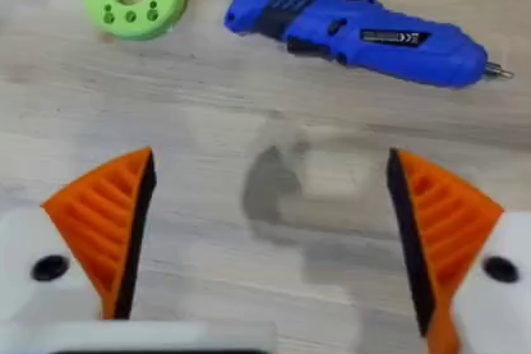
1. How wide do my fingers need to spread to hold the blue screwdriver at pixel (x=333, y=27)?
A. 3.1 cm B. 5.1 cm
B
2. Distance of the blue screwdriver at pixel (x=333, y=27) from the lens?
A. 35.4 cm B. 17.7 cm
A
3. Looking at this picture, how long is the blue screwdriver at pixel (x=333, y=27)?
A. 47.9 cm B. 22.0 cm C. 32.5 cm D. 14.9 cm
B
